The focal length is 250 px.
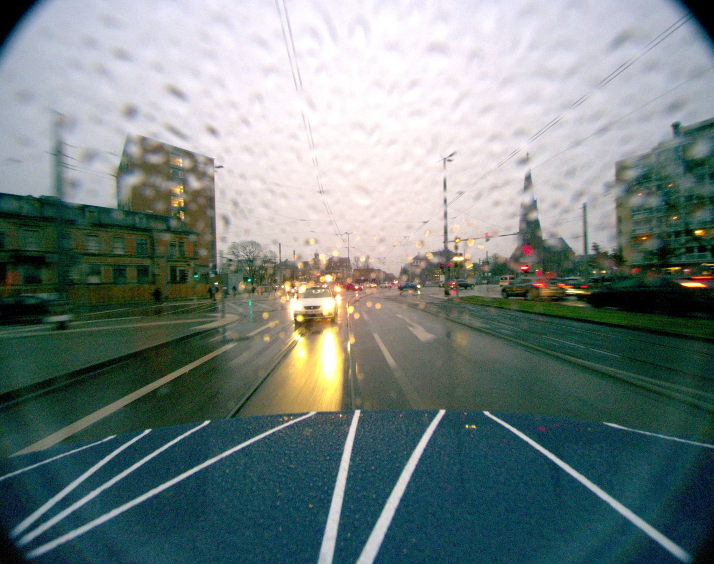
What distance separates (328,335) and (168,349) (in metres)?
4.66

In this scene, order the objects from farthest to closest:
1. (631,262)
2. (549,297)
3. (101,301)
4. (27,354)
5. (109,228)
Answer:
1. (631,262)
2. (109,228)
3. (101,301)
4. (549,297)
5. (27,354)

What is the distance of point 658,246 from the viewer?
22650 mm

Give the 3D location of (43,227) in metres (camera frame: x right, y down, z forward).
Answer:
(-40.26, -7.32, 32.09)

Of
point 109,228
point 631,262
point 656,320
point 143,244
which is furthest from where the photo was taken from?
point 631,262

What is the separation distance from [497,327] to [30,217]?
5149 centimetres

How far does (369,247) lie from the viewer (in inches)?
1132

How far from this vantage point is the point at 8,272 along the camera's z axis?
3378 centimetres

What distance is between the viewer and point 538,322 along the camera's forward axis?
9.16m

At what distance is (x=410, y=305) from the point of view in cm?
1683

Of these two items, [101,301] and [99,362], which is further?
[101,301]

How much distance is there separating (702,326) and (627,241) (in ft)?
185

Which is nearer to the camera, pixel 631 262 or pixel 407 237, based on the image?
pixel 407 237

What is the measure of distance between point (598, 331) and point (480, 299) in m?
11.4

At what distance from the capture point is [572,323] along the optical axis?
852 centimetres

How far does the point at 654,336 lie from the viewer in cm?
627

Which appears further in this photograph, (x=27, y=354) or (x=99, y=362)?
(x=27, y=354)

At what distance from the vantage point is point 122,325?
477 inches

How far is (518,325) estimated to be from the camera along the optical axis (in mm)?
8680

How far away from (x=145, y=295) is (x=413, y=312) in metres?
38.9

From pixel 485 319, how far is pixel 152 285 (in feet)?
139

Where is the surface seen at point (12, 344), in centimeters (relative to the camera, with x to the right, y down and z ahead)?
(-1108, 192, 802)

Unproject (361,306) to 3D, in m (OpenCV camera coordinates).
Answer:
(0.24, 1.51, 17.16)
